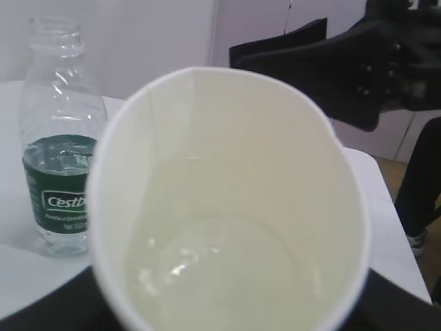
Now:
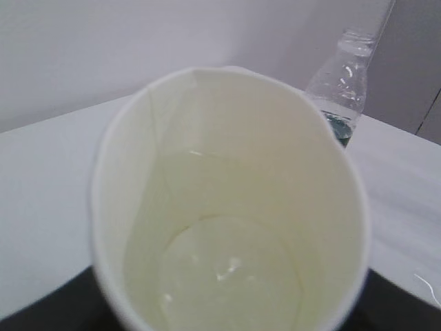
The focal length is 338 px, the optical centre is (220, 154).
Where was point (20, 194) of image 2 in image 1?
out of view
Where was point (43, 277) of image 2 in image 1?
out of view
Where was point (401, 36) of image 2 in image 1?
[232, 17]
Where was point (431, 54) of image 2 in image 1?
[262, 30]
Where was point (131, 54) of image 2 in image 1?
out of view
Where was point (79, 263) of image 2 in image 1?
out of view
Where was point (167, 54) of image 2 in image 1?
out of view
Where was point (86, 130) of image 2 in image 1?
out of view
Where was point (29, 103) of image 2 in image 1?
out of view
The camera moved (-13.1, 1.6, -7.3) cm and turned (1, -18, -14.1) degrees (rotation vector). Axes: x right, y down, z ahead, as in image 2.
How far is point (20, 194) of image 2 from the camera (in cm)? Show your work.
Match in image 1: out of view, so can't triangulate
Estimated depth ~ 30.9 cm
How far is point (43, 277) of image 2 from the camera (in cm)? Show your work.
Match in image 1: out of view, so can't triangulate
Estimated depth ~ 24.8 cm
